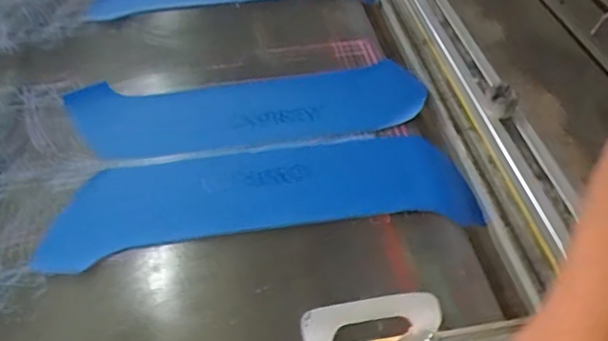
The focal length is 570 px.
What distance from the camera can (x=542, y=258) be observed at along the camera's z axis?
1.930ft

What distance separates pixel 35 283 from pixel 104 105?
25.2 cm

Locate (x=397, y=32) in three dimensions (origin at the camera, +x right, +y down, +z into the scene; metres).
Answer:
(0.135, -0.199, 0.825)

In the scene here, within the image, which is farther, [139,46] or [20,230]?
[139,46]

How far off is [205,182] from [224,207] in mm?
39

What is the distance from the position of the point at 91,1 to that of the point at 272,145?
1.312 ft

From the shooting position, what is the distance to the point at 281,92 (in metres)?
0.75

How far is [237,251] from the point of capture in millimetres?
579

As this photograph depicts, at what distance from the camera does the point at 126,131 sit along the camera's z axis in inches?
26.89

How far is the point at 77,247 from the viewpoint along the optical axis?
580 mm

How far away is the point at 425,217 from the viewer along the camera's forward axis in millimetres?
626

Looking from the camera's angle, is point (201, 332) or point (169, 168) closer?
point (201, 332)

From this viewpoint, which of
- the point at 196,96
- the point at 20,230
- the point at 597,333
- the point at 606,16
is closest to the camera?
the point at 597,333

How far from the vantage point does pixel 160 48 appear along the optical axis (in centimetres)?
81.4

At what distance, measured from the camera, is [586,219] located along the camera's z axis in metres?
0.35

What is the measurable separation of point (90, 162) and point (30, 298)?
0.588 ft

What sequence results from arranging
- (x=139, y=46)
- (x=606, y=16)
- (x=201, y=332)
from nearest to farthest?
(x=201, y=332) → (x=139, y=46) → (x=606, y=16)

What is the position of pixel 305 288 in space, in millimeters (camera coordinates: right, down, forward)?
(1, 116, 565)

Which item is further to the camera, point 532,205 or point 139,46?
point 139,46

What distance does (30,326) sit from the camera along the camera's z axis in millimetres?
520

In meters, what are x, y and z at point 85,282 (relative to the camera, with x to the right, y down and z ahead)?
(-0.212, 0.109, 0.555)

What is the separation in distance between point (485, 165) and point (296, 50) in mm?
318

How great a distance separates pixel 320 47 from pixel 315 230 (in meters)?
0.33
